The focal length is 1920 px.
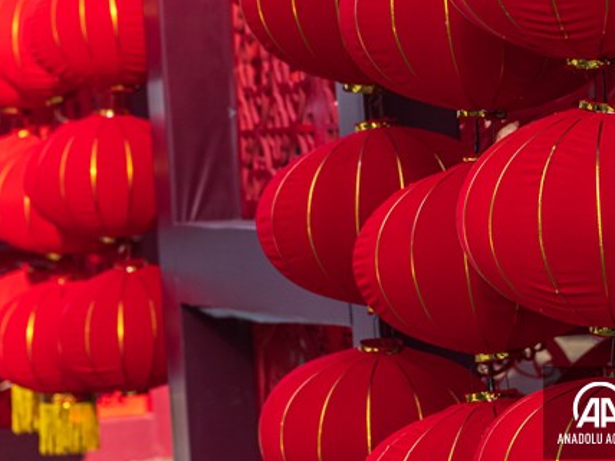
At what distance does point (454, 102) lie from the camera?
4.06 m

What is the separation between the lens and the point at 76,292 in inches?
254

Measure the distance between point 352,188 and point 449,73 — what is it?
46 cm

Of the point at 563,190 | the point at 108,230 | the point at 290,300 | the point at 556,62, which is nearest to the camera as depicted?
the point at 563,190

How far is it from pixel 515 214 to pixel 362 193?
0.90m

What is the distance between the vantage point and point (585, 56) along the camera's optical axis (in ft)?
12.0

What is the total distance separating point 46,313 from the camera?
648cm

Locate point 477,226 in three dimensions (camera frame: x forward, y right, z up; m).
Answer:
(3.53, 0.31, 0.01)

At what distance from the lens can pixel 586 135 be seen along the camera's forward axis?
11.5ft

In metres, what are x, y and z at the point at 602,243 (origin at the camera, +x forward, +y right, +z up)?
(3.39, 0.52, -0.02)

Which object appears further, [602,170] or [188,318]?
[188,318]

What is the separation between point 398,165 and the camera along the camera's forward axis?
171 inches

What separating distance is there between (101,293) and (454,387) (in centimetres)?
226

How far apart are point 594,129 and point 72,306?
10.5 ft

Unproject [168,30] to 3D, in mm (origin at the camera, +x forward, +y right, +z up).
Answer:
(5946, -423, 611)

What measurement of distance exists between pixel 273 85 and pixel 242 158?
0.37 m

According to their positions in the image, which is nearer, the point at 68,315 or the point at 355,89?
the point at 355,89

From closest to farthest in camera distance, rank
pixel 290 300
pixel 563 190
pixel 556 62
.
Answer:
pixel 563 190 < pixel 556 62 < pixel 290 300

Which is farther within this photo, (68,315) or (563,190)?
(68,315)

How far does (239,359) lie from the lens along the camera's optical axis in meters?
6.03

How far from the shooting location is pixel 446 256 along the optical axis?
12.6 ft

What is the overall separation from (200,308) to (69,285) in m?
0.81

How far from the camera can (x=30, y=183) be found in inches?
251
